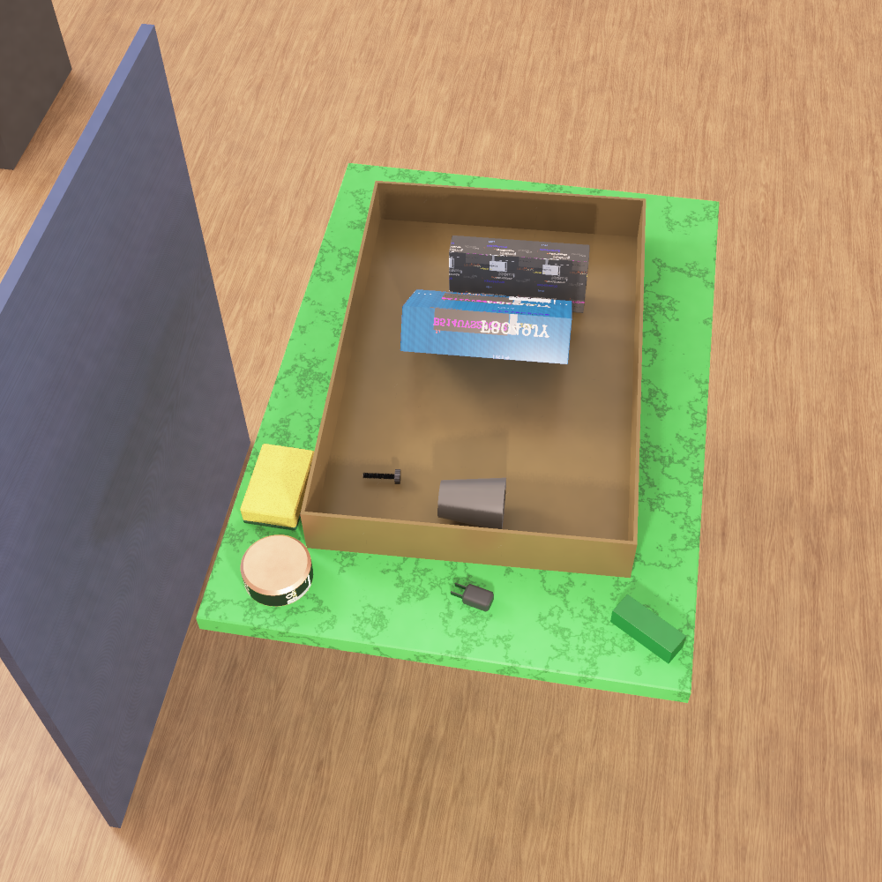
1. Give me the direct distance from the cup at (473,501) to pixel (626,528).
0.20 meters
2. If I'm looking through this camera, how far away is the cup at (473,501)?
1.49 meters
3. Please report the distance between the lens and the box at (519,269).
1.71 meters
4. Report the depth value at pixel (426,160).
3.21 meters
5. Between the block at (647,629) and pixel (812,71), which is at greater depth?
pixel (812,71)
